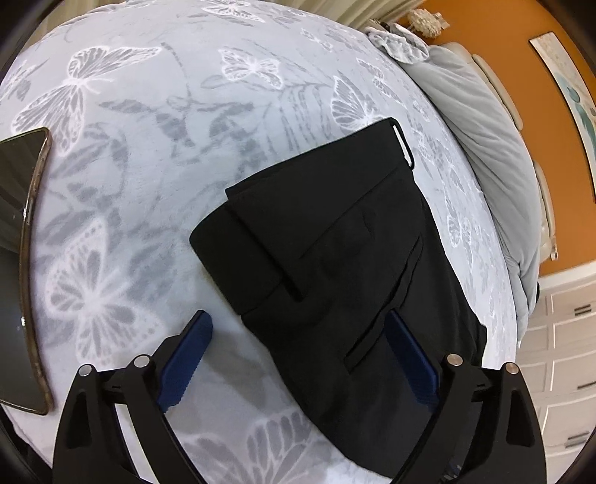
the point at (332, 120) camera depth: 7.9 in
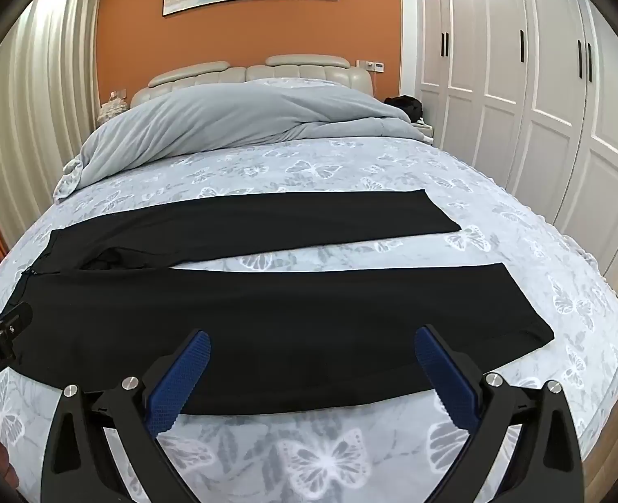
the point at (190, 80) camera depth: 54.9 in
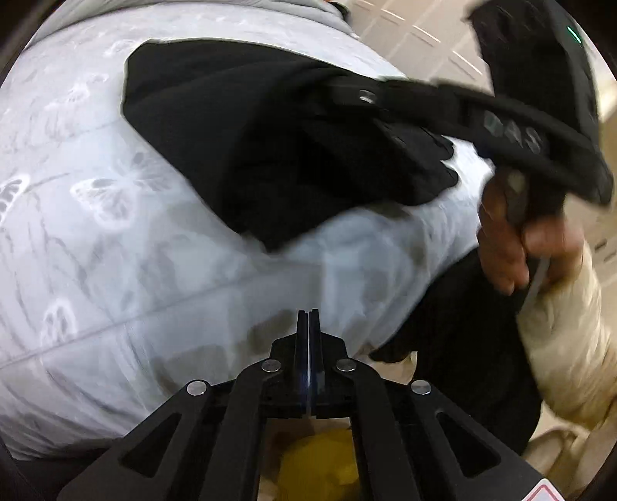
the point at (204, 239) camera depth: 4.4 in
